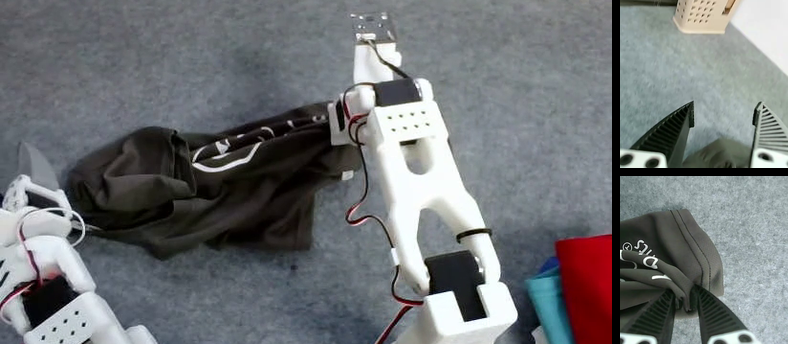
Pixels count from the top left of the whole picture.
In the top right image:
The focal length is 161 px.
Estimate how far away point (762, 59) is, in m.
0.45
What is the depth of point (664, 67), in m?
0.30
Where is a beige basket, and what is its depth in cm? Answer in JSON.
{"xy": [701, 14], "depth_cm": 37.5}
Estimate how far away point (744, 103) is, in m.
0.31
